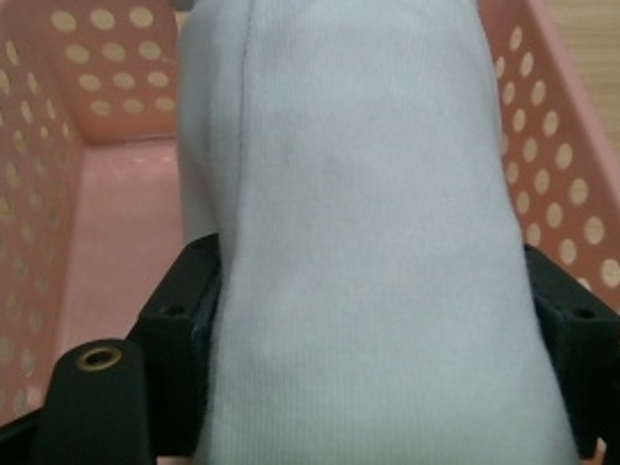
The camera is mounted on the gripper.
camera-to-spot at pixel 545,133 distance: 185 mm
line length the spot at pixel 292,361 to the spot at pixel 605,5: 368 mm
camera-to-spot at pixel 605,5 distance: 325 mm
